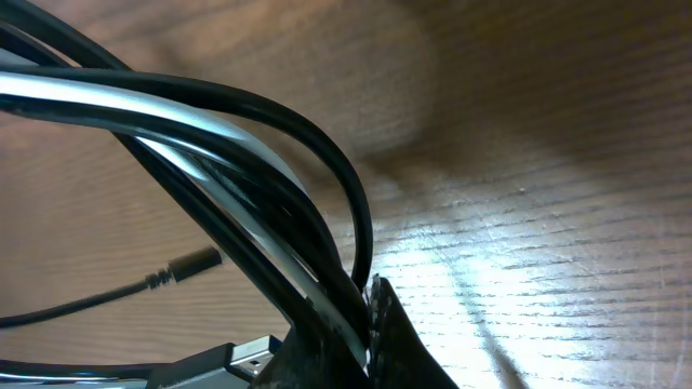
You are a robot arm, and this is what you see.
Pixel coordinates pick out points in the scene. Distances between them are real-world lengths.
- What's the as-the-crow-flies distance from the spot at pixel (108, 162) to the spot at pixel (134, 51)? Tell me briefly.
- Straight line: 65 mm.
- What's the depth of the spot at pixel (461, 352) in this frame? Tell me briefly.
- 141 mm or so.
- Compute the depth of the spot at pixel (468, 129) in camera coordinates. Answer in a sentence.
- That's 121 mm.
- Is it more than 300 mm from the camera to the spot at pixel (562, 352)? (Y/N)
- N
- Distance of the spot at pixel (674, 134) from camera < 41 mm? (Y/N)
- N
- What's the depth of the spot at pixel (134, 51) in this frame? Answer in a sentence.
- It's about 170 mm away.
